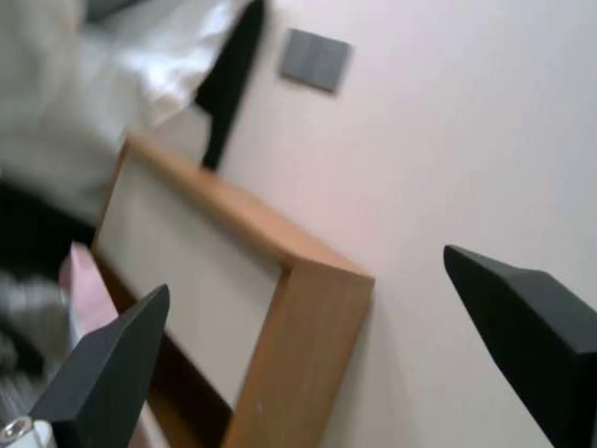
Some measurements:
The nearer to the camera, of the table near (284, 263) and pixel (246, 161), is the table near (284, 263).
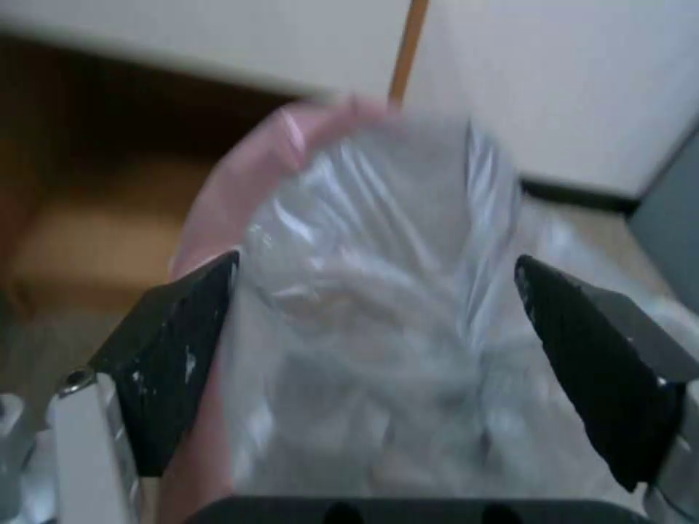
The nearer to the camera, of pixel (488, 93) and pixel (20, 105), is pixel (20, 105).
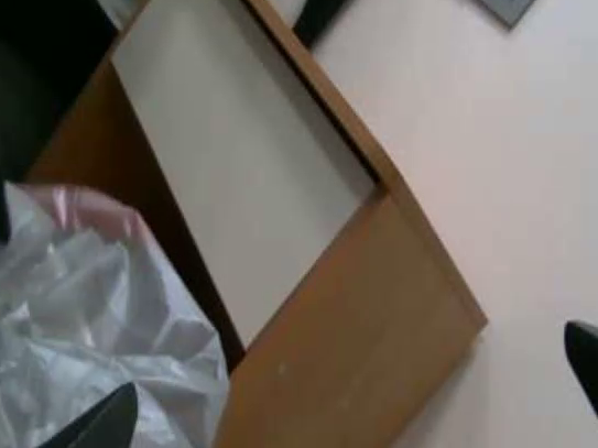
The nearer to the camera, of pixel (430, 301) and pixel (591, 129), is pixel (430, 301).
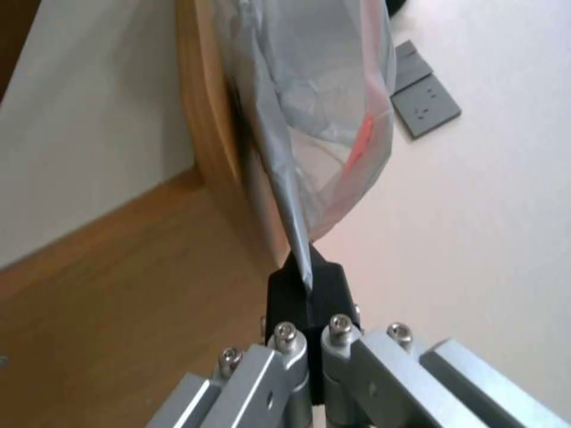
The nearer to the camera, of pixel (357, 254) and pixel (116, 271), is pixel (116, 271).
